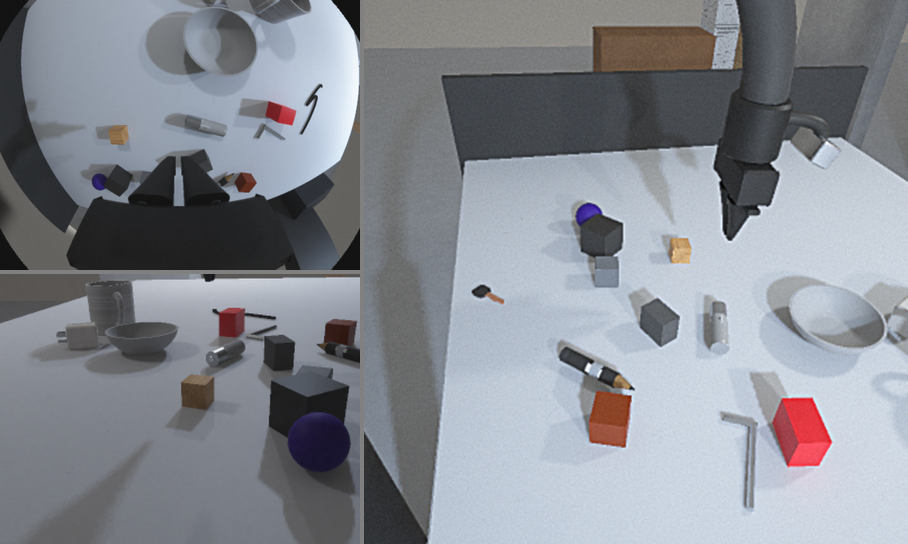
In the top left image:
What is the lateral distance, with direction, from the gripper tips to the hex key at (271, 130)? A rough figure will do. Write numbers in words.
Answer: right by one hundred ninety-two millimetres
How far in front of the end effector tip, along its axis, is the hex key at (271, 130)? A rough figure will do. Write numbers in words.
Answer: one hundred two millimetres
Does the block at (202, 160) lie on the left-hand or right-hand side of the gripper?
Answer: right
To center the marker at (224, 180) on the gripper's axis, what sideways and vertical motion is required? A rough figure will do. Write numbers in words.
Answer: right by one hundred three millimetres; down by one hundred thirty millimetres
